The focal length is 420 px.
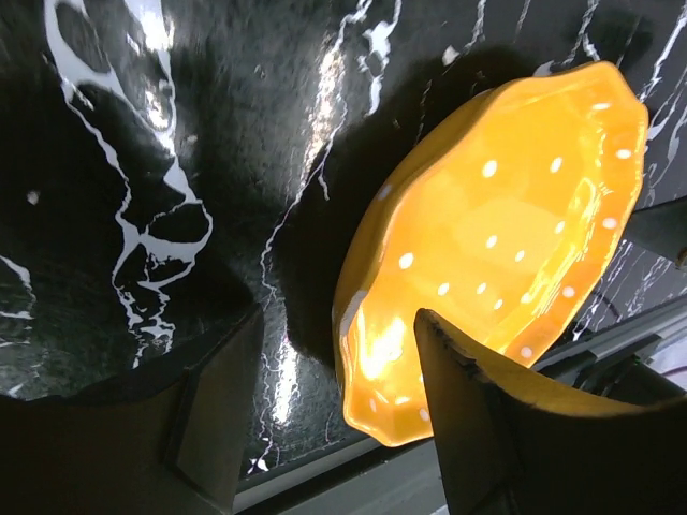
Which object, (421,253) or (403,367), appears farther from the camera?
(403,367)

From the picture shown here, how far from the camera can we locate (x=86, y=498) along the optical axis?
0.167 feet

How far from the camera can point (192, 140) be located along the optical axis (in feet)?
0.36

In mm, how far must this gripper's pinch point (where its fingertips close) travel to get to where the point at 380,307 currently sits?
30

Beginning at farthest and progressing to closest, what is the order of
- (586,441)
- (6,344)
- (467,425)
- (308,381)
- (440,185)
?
(308,381) → (440,185) → (6,344) → (467,425) → (586,441)

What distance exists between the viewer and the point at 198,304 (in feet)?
0.45

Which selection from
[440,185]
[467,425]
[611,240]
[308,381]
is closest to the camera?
[467,425]

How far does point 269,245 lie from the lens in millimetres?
141

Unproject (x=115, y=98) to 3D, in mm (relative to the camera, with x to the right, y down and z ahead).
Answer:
(-54, -38, 97)

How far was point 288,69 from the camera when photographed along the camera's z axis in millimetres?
116

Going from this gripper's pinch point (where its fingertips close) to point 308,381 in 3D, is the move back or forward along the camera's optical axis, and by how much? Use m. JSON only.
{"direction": "forward", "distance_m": 0.041}

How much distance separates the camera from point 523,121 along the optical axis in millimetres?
166

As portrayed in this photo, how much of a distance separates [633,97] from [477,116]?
93 mm

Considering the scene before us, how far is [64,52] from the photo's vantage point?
3.46 inches

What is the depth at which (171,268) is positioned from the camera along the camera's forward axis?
126 mm

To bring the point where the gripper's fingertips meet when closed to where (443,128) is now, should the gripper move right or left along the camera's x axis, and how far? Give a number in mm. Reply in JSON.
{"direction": "right", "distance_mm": 34}

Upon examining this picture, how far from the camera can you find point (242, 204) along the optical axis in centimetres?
12.9

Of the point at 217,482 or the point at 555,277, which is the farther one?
the point at 555,277

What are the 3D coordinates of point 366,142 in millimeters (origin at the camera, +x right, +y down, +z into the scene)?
(7, -41, 142)

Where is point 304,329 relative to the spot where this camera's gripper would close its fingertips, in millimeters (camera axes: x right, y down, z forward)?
(-15, 9, 22)

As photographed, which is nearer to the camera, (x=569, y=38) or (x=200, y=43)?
(x=200, y=43)

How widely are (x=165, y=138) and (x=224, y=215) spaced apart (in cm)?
2.8

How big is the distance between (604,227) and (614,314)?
0.727ft

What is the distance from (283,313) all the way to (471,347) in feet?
0.26

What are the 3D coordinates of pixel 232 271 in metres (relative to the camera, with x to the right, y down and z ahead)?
(-0.037, 0.003, 0.139)

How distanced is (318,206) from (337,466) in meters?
0.18

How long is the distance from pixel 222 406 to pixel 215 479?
0.01 metres
